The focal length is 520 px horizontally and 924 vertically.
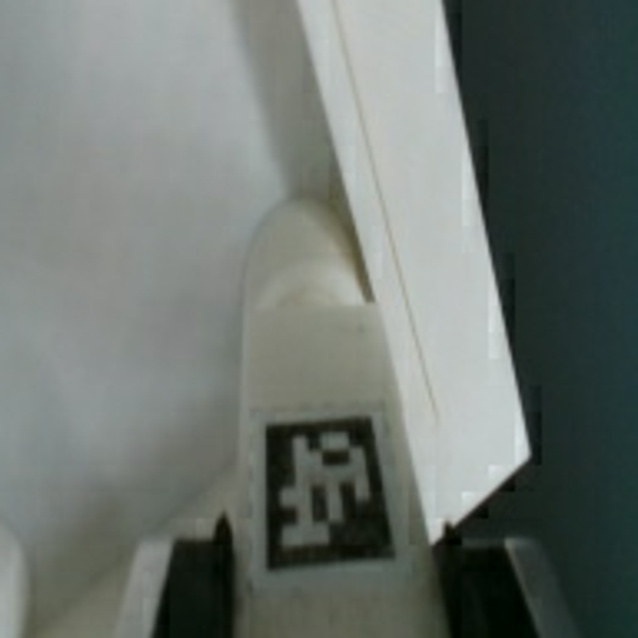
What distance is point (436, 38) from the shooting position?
118 mm

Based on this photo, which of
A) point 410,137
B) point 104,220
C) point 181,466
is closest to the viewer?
point 410,137

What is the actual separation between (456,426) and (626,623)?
0.390 feet

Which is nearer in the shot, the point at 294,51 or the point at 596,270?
the point at 294,51

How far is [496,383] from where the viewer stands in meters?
0.142

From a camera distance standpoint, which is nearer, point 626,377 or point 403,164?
point 403,164

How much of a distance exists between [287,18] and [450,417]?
0.074 m

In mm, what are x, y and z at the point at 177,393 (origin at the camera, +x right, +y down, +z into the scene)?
(-44, 13, 161)

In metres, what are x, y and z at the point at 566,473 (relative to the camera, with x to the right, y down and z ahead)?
(0.088, 0.031, 0.189)

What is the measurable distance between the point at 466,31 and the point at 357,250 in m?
0.048

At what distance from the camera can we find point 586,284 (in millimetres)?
172

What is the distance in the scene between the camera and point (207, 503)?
168 mm

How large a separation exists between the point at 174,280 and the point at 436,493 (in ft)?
0.270

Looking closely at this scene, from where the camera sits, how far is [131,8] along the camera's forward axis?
133 mm

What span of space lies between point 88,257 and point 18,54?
0.112 ft

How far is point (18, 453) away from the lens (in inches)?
6.28

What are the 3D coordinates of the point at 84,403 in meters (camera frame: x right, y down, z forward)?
(-0.071, 0.014, 0.158)

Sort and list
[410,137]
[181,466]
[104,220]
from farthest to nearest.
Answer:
1. [181,466]
2. [104,220]
3. [410,137]

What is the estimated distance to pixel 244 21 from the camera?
137 millimetres

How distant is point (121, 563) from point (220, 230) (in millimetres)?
73

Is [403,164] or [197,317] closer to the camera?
[403,164]

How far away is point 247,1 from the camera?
0.136 m

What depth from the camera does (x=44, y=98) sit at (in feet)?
0.445
